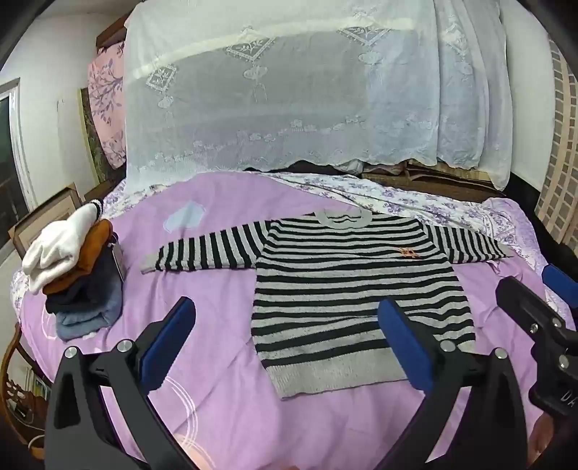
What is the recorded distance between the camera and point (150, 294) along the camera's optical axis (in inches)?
14.44

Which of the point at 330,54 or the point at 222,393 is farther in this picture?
the point at 330,54

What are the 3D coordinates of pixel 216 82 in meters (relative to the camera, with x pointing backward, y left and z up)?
(-0.723, 0.288, 0.637)

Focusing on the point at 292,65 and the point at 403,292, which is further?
the point at 292,65

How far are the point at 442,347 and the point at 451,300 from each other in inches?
14.08

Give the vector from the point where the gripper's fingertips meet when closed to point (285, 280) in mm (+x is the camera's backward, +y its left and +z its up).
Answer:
(-271, 1, -44)

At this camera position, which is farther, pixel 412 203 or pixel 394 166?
pixel 394 166

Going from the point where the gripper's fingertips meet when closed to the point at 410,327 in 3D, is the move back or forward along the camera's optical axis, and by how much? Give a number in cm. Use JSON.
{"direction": "back", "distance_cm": 5.4}

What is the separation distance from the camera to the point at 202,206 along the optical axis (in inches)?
25.99

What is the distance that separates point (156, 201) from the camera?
73.6 centimetres

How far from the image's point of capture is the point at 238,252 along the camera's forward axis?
0.460m

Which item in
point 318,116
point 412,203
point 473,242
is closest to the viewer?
point 473,242

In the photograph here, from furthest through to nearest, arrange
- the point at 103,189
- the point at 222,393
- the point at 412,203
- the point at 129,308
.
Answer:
the point at 103,189
the point at 412,203
the point at 129,308
the point at 222,393

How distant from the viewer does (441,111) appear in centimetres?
56.8

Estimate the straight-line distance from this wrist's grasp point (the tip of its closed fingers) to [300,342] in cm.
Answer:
19.3

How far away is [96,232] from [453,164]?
3.698ft

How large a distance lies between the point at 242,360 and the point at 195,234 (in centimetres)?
36.1

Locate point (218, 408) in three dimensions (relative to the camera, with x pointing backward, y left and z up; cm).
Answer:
(-21.5, 8.8, -22.4)

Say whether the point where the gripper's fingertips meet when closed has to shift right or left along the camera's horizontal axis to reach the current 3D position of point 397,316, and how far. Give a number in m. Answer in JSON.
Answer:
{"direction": "right", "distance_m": 0.050}

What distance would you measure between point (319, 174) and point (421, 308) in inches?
26.90

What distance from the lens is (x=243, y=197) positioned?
27.32 inches

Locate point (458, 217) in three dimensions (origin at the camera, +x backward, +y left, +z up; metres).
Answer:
(-0.510, -0.511, 0.056)

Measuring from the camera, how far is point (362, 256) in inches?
17.76

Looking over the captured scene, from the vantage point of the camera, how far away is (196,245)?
0.488 m

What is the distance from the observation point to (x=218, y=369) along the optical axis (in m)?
0.265

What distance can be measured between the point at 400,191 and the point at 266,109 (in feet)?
1.956

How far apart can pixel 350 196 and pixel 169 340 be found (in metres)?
0.662
